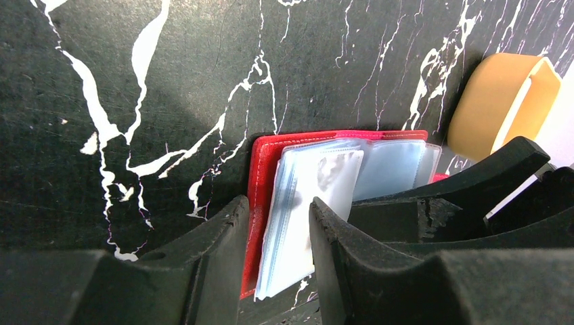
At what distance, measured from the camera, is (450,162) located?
1.073 feet

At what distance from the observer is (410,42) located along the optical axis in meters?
0.187

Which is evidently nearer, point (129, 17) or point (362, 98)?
point (129, 17)

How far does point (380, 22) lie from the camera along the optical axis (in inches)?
6.34

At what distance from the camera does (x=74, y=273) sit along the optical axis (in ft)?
0.105

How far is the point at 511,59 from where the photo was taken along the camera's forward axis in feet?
0.804

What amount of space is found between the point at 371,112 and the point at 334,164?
5.1 cm

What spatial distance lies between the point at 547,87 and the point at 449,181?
280 mm

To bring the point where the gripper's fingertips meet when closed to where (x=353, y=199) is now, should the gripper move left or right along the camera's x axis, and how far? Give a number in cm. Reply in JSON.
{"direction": "right", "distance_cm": 5.0}

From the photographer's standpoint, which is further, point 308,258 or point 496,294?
point 308,258

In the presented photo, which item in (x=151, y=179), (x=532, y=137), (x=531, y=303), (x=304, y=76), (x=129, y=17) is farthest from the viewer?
(x=532, y=137)

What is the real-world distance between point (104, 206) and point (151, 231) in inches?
0.92

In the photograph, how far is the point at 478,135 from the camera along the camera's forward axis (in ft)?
0.829

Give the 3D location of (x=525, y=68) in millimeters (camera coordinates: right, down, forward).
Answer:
(196, -78, 233)

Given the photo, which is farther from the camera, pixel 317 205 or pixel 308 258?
pixel 308 258

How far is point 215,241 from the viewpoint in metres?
0.086

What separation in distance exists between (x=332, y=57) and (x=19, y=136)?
130 mm

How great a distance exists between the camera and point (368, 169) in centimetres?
19.2

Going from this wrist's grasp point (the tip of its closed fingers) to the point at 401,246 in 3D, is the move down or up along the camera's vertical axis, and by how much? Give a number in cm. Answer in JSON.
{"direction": "down", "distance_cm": 2.4}

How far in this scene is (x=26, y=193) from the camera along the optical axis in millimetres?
90

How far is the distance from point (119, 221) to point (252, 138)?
0.065 m

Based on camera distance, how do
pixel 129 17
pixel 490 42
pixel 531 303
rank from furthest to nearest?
pixel 490 42 > pixel 129 17 > pixel 531 303

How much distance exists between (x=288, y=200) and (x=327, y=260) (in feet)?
0.221

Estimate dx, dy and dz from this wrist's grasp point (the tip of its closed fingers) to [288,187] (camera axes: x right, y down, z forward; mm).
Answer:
(6, -6, 2)

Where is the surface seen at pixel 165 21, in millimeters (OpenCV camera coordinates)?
(-38, -47, 95)

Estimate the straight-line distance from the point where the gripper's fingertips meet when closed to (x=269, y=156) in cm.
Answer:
2.3

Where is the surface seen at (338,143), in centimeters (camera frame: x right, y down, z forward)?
(3.3, -1.3, 16.9)
